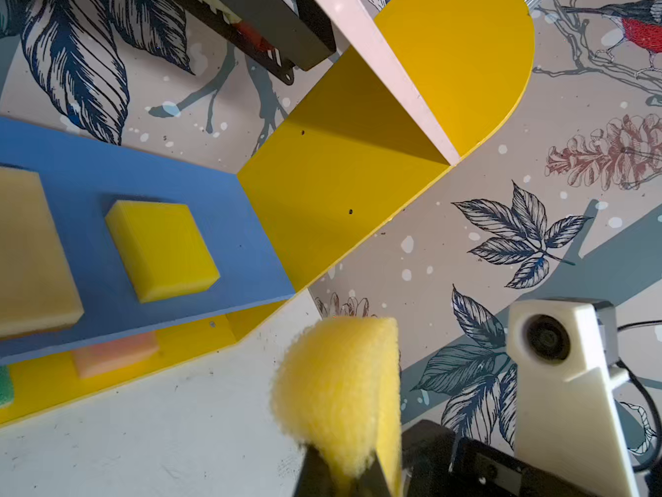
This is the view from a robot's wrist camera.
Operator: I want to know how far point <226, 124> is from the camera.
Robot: 56.0 centimeters.
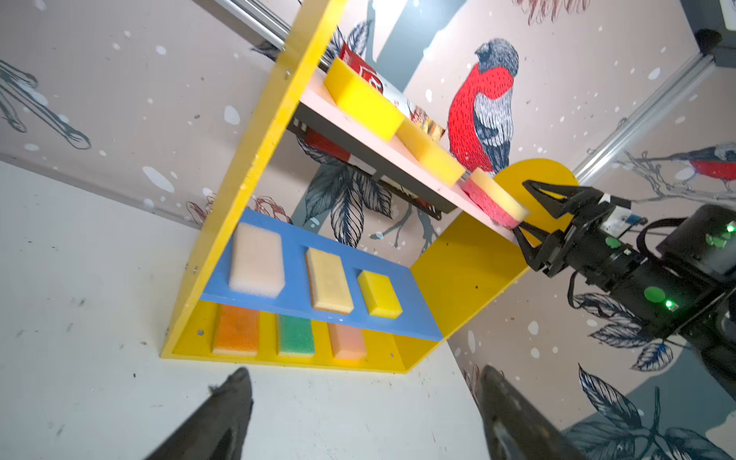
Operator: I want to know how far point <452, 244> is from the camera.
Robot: 66.0 centimeters.
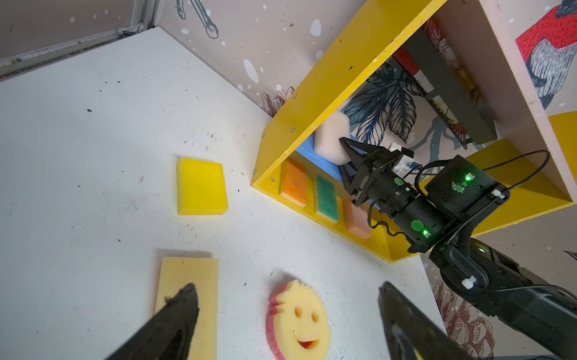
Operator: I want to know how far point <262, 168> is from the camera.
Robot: 41.5 centimeters.
